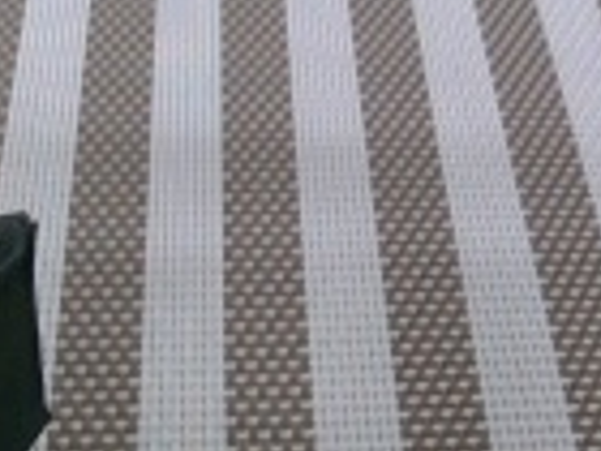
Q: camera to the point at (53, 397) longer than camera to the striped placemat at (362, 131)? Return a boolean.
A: false
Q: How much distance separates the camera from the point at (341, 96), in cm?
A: 15.3 centimeters
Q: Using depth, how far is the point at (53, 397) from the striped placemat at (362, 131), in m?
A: 0.062 meters
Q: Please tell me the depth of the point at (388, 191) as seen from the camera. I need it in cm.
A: 14.3 centimeters
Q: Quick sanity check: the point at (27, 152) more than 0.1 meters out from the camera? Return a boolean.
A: true
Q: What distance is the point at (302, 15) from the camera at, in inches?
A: 6.4 inches
